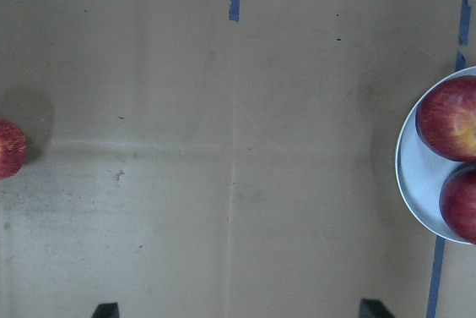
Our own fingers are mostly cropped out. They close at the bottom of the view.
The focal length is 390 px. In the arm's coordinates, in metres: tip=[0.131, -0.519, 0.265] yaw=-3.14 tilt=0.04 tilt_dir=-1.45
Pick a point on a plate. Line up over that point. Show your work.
Plate: at (422, 171)
Where the gripper would land: (222, 207)
Gap right in the image: about 0.211 m
Gap up in the image: about 0.035 m
Image right, in the arm's axes = (cos(yaw), sin(yaw)) = (cos(-3.14), sin(-3.14)) = (-1.000, -0.002)
Image up, in the arm's axes = (-sin(yaw), cos(yaw)) = (0.002, -1.000)
Move = gap right * image right + gap up * image up = 0.211 * (-1.000, -0.002) + 0.035 * (0.002, -1.000) = (-0.211, -0.035) m
Target = tip + move = (0.131, -0.519) + (-0.211, -0.035) = (-0.080, -0.554) m
Distance to move = sqrt((-0.211)^2 + (-0.035)^2) = 0.214 m
Lined up before moving (within 0.02 m)? 0.214 >= 0.02, so no
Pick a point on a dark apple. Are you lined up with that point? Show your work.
Dark apple: at (457, 192)
Where the gripper would land: (222, 207)
Gap right in the image: about 0.230 m
Gap up in the image: about 0.016 m
Image right, in the arm's axes = (cos(yaw), sin(yaw)) = (cos(-3.14), sin(-3.14)) = (-1.000, -0.002)
Image up, in the arm's axes = (-sin(yaw), cos(yaw)) = (0.002, -1.000)
Move = gap right * image right + gap up * image up = 0.230 * (-1.000, -0.002) + 0.016 * (0.002, -1.000) = (-0.230, -0.016) m
Target = tip + move = (0.131, -0.519) + (-0.230, -0.016) = (-0.099, -0.535) m
Distance to move = sqrt((-0.230)^2 + (-0.016)^2) = 0.231 m
Lined up (within 0.02 m)? 0.231 >= 0.02, so no
